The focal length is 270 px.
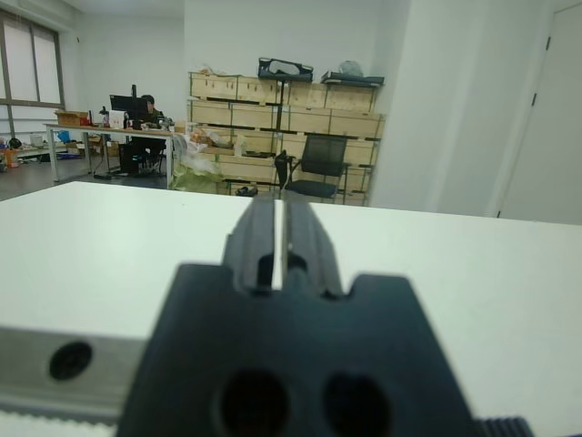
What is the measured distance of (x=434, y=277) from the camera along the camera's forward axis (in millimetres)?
344

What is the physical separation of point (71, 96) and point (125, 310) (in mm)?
5065

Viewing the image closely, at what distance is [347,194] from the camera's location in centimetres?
236.0

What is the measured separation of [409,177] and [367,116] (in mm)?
617

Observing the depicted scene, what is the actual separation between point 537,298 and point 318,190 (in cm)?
173.0

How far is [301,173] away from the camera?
2.217 metres

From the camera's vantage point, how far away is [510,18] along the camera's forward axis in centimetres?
166.8

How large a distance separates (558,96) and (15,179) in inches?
180.22

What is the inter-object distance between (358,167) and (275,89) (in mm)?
986

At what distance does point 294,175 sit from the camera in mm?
2228

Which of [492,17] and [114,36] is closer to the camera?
[492,17]

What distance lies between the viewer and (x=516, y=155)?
1.797 meters

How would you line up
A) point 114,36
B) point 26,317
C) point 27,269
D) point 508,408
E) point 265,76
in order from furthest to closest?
point 114,36 → point 265,76 → point 27,269 → point 26,317 → point 508,408

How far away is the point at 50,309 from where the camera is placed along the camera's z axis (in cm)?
23.5

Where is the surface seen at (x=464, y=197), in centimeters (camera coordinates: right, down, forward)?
(140.7, -17.4, 201.3)

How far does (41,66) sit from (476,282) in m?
5.515

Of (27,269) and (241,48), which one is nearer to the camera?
(27,269)

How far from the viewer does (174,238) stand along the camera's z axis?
391mm

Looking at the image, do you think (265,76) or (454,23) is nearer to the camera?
(454,23)

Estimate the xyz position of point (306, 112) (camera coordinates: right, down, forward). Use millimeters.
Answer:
(252, -922, 2295)

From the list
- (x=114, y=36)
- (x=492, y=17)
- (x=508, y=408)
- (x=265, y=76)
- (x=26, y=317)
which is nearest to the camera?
(x=508, y=408)

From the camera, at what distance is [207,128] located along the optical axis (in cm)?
239.0

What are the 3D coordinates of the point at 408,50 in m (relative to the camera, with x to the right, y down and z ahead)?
(0.927, -1.198, 1.880)
